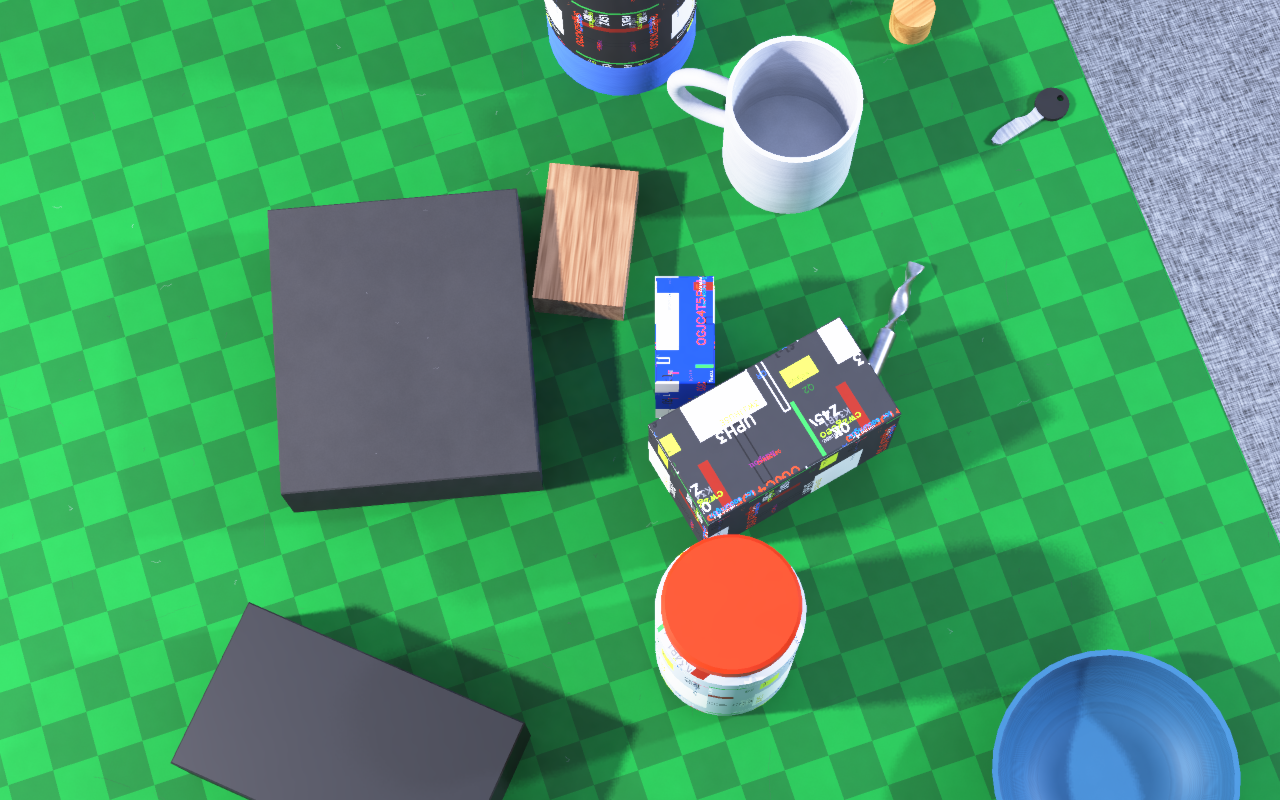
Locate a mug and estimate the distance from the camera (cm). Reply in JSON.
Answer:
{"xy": [782, 118], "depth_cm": 131.3}

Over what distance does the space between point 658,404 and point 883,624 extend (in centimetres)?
17.4

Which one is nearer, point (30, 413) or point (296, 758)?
point (296, 758)

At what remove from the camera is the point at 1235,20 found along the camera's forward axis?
2.29 meters

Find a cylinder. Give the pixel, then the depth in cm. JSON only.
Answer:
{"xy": [911, 20], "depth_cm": 130.7}

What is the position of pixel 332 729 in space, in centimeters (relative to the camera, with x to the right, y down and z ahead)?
(-16.0, 17.2, 116.8)

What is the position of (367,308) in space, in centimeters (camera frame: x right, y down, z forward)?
(-15.1, -5.1, 124.0)

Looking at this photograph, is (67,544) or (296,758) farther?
(67,544)

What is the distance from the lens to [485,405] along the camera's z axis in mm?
1224

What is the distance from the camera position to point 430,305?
124.0 cm

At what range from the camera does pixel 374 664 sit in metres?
1.18

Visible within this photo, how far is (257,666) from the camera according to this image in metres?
1.18

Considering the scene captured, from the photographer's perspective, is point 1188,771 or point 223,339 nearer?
point 1188,771

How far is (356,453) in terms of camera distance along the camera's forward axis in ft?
4.00

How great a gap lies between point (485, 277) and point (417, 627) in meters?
0.20

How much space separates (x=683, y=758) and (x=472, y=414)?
22.0cm

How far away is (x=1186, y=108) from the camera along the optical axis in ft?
7.43

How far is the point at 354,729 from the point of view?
3.830 ft

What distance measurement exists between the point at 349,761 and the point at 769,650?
23.4 centimetres
